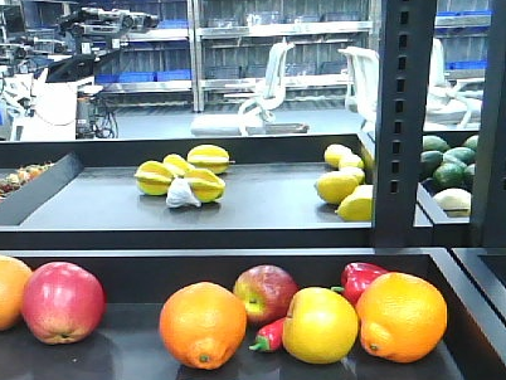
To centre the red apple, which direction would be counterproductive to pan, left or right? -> Right
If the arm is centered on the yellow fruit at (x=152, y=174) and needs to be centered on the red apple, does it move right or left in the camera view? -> Left
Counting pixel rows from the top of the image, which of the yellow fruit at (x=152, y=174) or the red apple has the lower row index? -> The yellow fruit
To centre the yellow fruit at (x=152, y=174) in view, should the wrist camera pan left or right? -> Left
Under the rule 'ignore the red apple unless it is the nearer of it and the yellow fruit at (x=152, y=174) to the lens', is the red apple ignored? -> No
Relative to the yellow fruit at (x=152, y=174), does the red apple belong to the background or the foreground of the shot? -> The foreground
